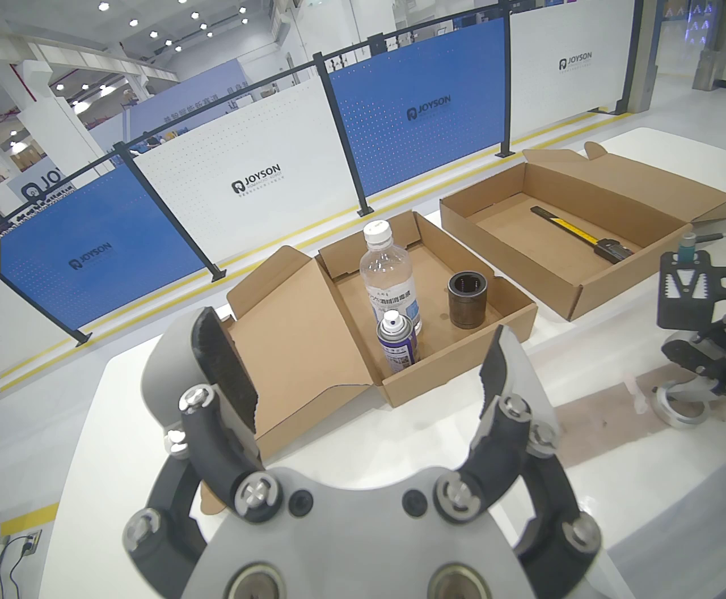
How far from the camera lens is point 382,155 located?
2.262m

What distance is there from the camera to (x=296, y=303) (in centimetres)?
46.7

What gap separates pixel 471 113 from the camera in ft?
7.246

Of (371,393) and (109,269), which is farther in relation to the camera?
(109,269)

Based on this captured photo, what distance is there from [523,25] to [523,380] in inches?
120.44

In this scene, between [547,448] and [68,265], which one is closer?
[547,448]

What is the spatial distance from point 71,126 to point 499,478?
12.112 ft

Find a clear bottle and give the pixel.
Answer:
[385, 273]

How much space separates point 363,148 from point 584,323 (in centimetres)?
228.6

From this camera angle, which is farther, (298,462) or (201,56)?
(201,56)

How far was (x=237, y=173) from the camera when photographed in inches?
81.37

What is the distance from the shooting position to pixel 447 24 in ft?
6.735

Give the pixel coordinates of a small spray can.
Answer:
(397, 343)

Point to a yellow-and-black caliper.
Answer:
(578, 234)

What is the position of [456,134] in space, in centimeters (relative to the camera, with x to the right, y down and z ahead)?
(86.8, -152.3, 229.9)

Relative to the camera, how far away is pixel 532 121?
2354 mm

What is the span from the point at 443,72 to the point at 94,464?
9.236 feet

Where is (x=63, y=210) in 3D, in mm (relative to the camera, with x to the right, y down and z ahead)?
(-2168, -738, 1838)

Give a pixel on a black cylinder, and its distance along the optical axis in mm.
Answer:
(468, 300), 353 mm

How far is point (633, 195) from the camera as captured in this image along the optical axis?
40.2 centimetres

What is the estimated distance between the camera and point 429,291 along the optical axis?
0.465m
